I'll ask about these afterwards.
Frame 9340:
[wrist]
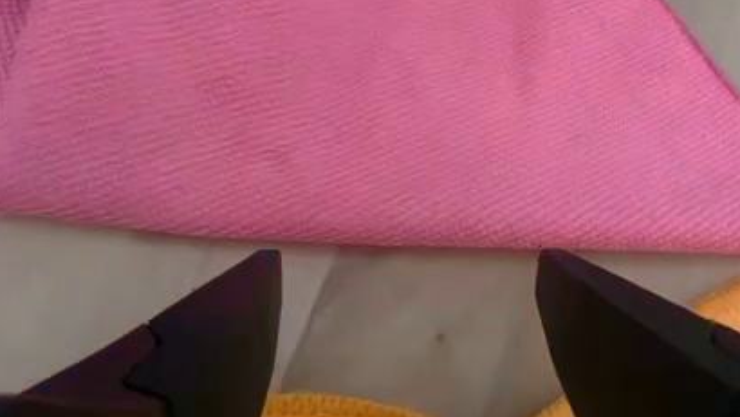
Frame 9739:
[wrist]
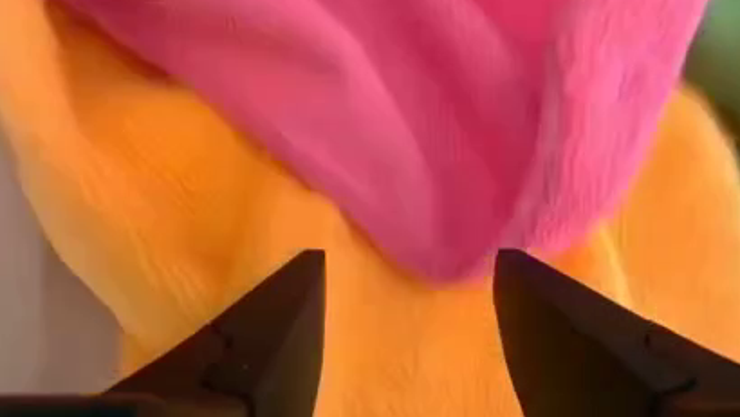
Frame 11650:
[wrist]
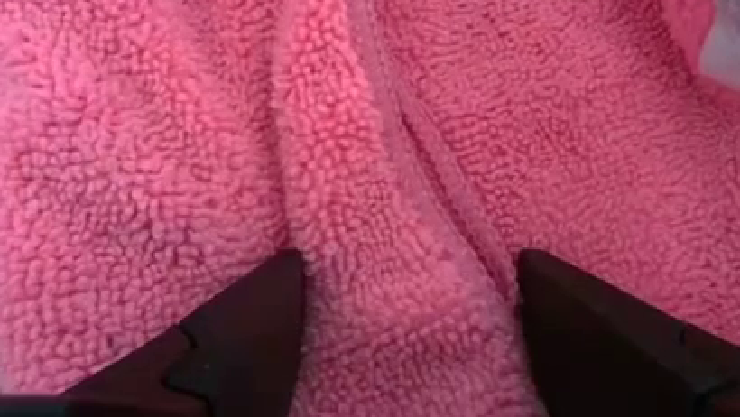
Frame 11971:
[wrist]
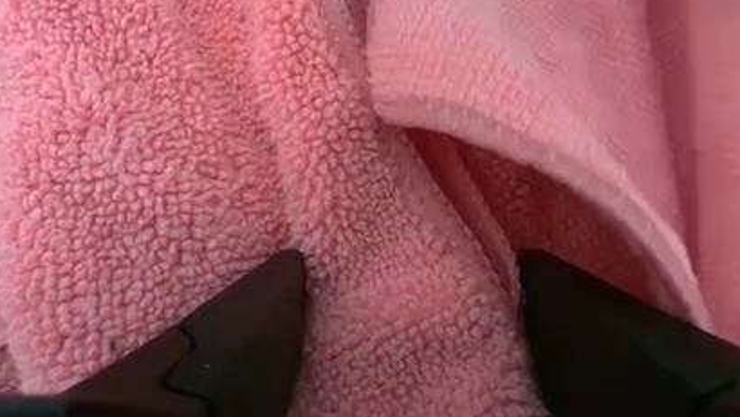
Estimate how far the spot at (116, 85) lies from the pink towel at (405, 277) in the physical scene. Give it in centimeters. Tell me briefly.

Close to 6.1 cm.

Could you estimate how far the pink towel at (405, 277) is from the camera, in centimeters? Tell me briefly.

Maybe 9.9 cm.

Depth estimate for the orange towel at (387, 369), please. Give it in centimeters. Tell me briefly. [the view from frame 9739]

Estimated at 12.8 cm.

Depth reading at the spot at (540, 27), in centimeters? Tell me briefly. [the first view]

Close to 17.1 cm.

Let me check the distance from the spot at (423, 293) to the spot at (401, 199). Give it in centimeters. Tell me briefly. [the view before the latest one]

Roughly 1.6 cm.

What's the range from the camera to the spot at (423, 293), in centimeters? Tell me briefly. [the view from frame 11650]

9.7 cm from the camera.

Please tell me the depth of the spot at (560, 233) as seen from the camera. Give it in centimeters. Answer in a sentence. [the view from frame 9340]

It's about 15.0 cm away.

